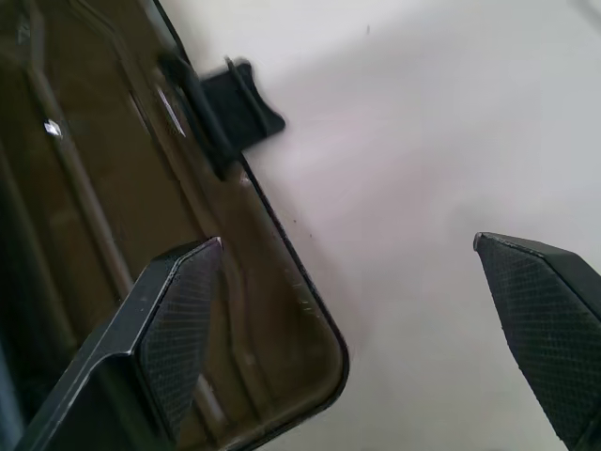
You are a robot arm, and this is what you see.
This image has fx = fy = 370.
From where the picture was taken, the point at 150,136 is about 0.14 metres away.
From where the picture was taken, the point at 97,299 is about 0.12 metres away.
From where the picture was taken, the point at 165,123 is about 0.14 metres away.
From where the picture was taken, the point at 164,93 is about 0.14 metres away.
